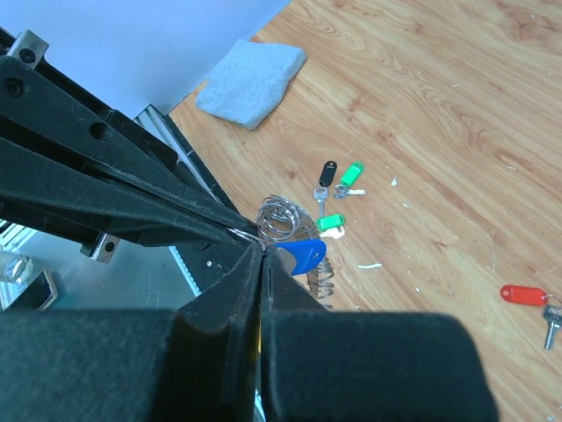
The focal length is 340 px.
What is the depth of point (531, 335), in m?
0.408
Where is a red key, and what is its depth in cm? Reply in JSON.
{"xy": [536, 296], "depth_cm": 41.5}
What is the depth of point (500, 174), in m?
0.482
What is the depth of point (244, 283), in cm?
9.8
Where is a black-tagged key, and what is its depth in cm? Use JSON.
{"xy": [328, 171], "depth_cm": 57.8}
